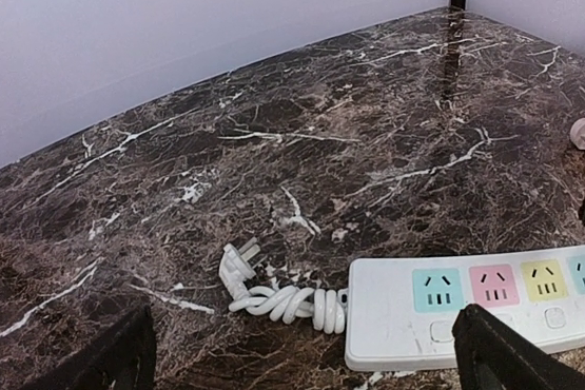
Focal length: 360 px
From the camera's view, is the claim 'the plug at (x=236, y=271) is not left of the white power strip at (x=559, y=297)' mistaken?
Yes

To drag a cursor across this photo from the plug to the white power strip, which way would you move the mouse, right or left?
Right

